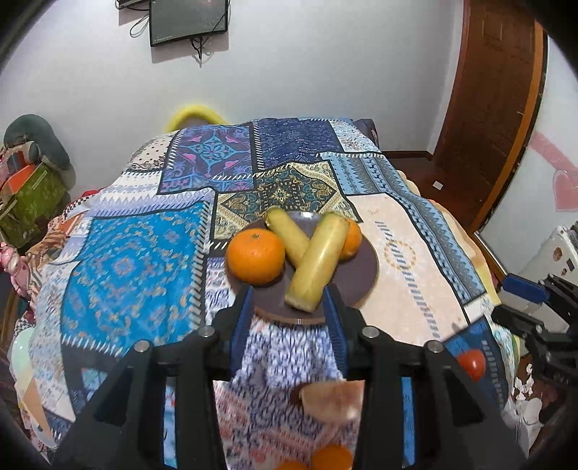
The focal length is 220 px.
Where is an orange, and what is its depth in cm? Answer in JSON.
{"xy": [255, 252], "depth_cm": 23.3}
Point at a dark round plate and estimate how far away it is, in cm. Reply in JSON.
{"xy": [356, 274], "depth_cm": 26.6}
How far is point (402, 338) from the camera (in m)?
0.217
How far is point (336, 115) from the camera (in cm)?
135.2
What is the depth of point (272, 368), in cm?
19.4
